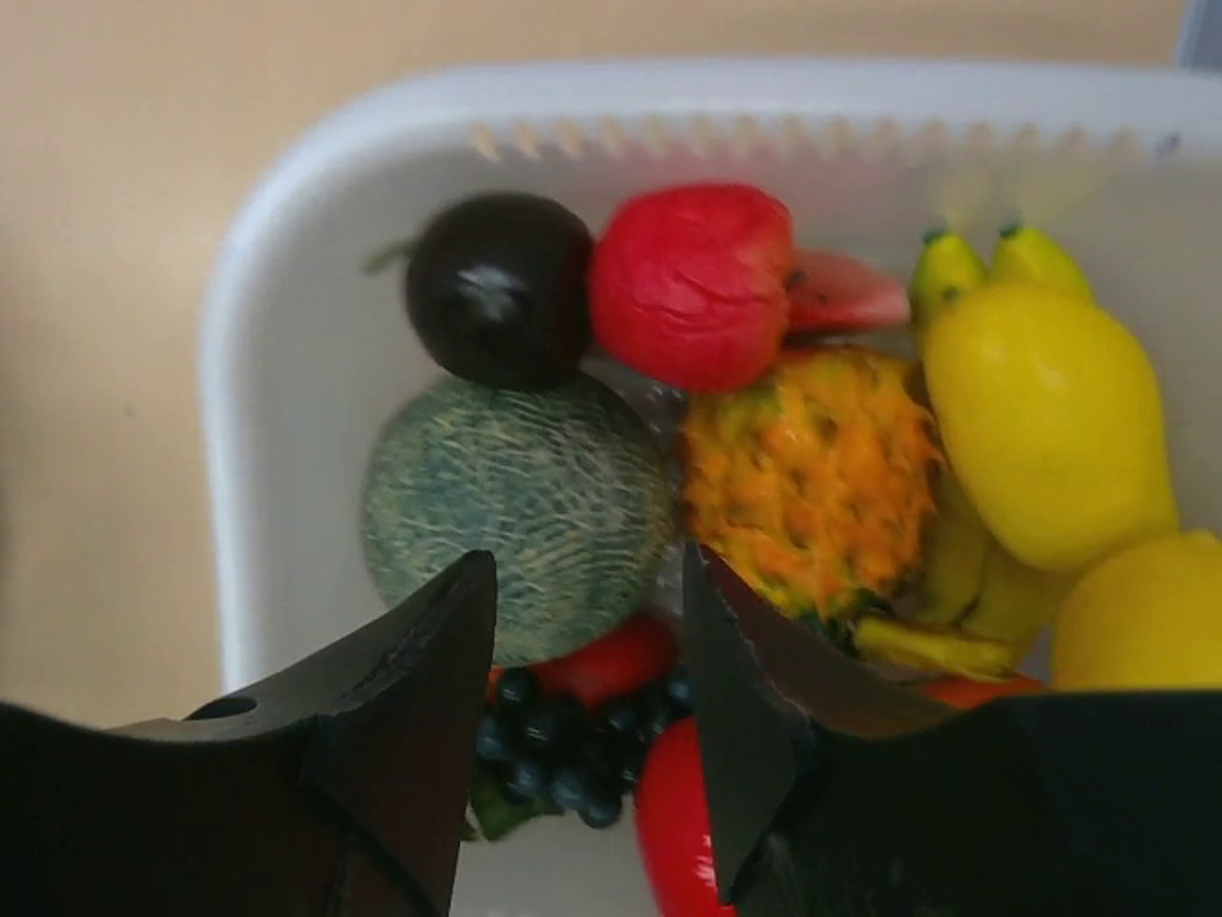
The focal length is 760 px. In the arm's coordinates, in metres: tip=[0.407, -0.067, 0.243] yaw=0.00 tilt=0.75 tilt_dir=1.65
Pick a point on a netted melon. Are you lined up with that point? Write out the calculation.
Netted melon: at (545, 478)
Going straight down, the gripper lands at: (625, 481)
Gap right in the picture ≈ -0.025 m
Gap up in the picture ≈ 0.003 m
Picture right, in the arm's axes = (cos(yaw), sin(yaw)) = (cos(0.00), sin(0.00)) = (1.000, 0.000)
Picture up, in the arm's axes = (-sin(yaw), cos(yaw)) = (0.000, 1.000)
Move = gap right · picture right + gap up · picture up = -0.025 · (1.000, 0.000) + 0.003 · (0.000, 1.000) = (-0.025, 0.003) m
Goal = tip + move = (0.407, -0.067) + (-0.025, 0.003) = (0.382, -0.064) m
Length of the move = √((-0.025)² + 0.003²) = 0.025 m
Lined up (within 0.02 m)? 0.025 ≥ 0.02, so no
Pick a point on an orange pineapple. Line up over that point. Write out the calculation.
Orange pineapple: at (808, 463)
Going straight down, the gripper lands at: (625, 481)
Gap right in the picture ≈ 0.061 m
Gap up in the picture ≈ 0.006 m
Picture right, in the arm's axes = (cos(yaw), sin(yaw)) = (cos(0.00), sin(0.00)) = (1.000, 0.000)
Picture up, in the arm's axes = (-sin(yaw), cos(yaw)) = (0.000, 1.000)
Move = gap right · picture right + gap up · picture up = 0.061 · (1.000, 0.000) + 0.006 · (0.000, 1.000) = (0.061, 0.006) m
Goal = tip + move = (0.407, -0.067) + (0.061, 0.006) = (0.468, -0.061) m
Length of the move = √(0.061² + 0.006²) = 0.061 m
Lined up to begin with (within 0.02 m)? 0.061 ≥ 0.02, so no
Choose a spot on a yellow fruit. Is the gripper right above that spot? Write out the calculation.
Yellow fruit: at (1041, 386)
Going straight down, the gripper lands at: (625, 481)
Gap right in the picture ≈ 0.131 m
Gap up in the picture ≈ 0.031 m
Picture right, in the arm's axes = (cos(yaw), sin(yaw)) = (cos(0.00), sin(0.00)) = (1.000, 0.000)
Picture up, in the arm's axes = (-sin(yaw), cos(yaw)) = (0.000, 1.000)
Move = gap right · picture right + gap up · picture up = 0.131 · (1.000, 0.000) + 0.031 · (0.000, 1.000) = (0.131, 0.031) m
Goal = tip + move = (0.407, -0.067) + (0.131, 0.031) = (0.538, -0.036) m
Length of the move = √(0.131² + 0.031²) = 0.135 m
Lined up (within 0.02 m)? 0.135 ≥ 0.02, so no
